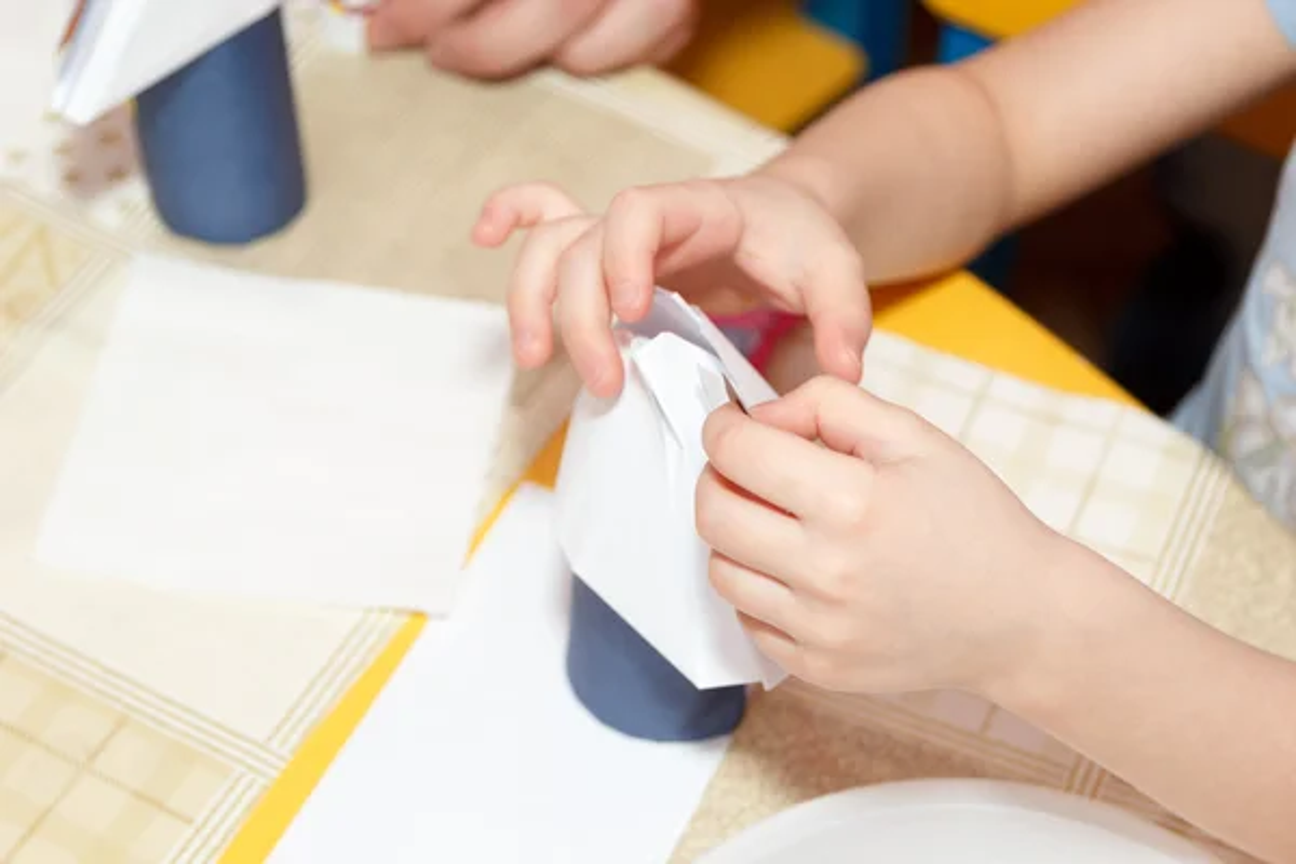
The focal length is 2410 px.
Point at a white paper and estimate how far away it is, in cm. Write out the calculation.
Pixel: (284, 441)
Edge pixels: (63, 467), (500, 420)
Size in pixels = √((500 - 63)² + (467 - 420)²) = 440 px
Physical size ≈ 13.0 cm
Depth = focal length · physical size / size in pixels = 2410 · 13.0 / 440 = 71.2 cm
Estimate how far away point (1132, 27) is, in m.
0.77
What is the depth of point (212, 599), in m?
0.68
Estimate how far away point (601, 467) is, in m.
0.61
